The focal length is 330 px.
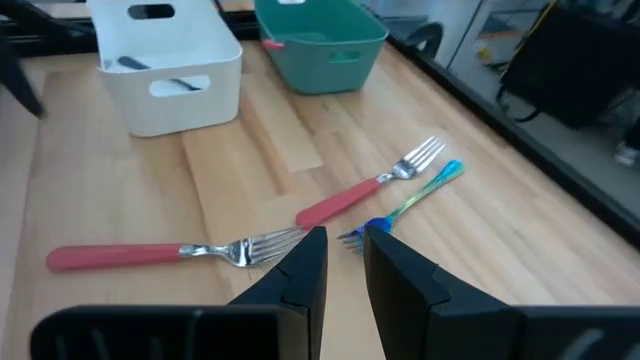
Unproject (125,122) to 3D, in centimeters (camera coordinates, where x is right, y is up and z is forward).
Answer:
(-20.1, 6.2, 33.7)

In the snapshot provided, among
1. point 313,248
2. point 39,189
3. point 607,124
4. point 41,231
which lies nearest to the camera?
point 313,248

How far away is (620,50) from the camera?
5.703 feet

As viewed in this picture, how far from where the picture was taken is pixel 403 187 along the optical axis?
0.349m

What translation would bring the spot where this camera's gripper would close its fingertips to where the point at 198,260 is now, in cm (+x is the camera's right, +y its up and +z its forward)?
(-10.8, -4.5, 15.4)

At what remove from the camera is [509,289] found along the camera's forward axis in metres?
0.279

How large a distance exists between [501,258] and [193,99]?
0.343 meters

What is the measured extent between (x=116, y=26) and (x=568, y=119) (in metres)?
2.480

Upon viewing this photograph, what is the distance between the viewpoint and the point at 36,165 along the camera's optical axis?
30.9cm

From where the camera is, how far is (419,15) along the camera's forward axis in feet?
10.310

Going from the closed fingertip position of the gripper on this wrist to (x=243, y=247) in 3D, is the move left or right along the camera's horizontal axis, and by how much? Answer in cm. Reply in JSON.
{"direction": "left", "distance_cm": 7.3}

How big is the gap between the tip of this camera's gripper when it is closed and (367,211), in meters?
0.214

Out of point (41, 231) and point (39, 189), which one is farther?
point (39, 189)

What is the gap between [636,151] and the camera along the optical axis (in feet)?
6.418

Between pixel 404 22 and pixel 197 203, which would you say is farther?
pixel 404 22

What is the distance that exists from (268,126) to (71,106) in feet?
0.753

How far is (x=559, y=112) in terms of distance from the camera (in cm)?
205.9

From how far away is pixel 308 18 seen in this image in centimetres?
55.0

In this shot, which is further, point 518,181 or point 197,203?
point 518,181

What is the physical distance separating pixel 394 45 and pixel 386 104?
0.637ft

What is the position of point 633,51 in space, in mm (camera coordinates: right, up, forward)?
(1673, 691, 1707)

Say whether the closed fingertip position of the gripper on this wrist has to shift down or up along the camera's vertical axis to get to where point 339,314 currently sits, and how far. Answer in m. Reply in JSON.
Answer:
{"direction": "down", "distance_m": 0.083}

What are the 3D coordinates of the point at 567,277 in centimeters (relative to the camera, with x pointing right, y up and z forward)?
(23.0, -8.8, 29.5)

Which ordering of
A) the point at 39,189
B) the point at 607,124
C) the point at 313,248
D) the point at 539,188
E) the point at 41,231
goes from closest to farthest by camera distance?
the point at 313,248 < the point at 41,231 < the point at 39,189 < the point at 539,188 < the point at 607,124

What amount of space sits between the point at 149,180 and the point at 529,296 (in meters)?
0.362

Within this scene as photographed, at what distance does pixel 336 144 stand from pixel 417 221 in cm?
13.0

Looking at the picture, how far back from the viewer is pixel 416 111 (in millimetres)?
454
